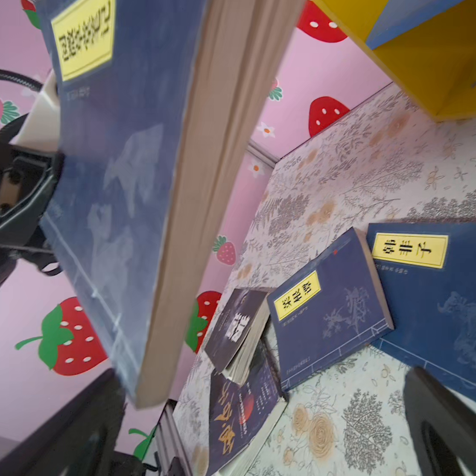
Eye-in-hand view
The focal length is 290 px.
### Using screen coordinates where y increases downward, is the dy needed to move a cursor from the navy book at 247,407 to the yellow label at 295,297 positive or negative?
Negative.

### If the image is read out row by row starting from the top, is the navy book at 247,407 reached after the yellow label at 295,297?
Yes.

